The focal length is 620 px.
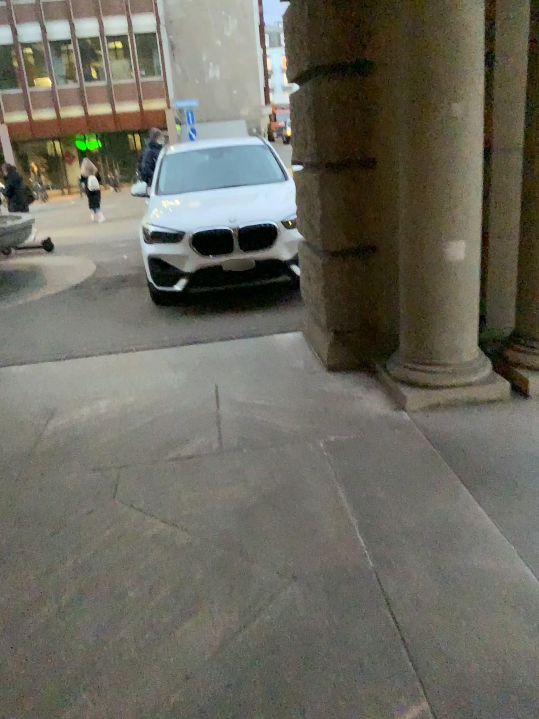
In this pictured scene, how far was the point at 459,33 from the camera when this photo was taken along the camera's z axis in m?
2.85

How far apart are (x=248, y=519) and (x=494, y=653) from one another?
3.39ft

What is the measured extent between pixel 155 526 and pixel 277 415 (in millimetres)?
1099

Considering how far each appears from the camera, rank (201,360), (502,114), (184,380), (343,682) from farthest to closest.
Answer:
(201,360) → (184,380) → (502,114) → (343,682)

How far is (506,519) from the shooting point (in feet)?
7.72

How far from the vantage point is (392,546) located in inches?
88.6

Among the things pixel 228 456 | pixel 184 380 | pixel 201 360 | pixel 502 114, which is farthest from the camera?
pixel 201 360

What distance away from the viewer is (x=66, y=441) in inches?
130

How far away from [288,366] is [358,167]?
1332mm

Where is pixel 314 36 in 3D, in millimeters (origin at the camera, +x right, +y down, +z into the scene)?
(257, -1832, 3480)

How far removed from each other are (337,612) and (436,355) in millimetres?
1808

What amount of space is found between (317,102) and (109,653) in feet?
9.82

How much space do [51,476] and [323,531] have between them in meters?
1.37

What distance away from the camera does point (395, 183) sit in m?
3.43

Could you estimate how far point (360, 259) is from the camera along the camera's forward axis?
150 inches

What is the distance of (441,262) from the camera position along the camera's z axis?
10.6 ft

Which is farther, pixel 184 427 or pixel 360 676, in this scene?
pixel 184 427

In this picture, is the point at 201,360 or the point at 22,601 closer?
the point at 22,601

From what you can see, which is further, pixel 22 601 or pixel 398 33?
pixel 398 33

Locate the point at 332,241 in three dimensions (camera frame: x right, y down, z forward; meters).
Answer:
(0.38, -0.72, 3.76)

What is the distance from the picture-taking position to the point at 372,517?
243 centimetres

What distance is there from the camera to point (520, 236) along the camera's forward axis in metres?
3.49

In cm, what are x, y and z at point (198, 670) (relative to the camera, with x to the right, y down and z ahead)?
(-20, 90, 179)
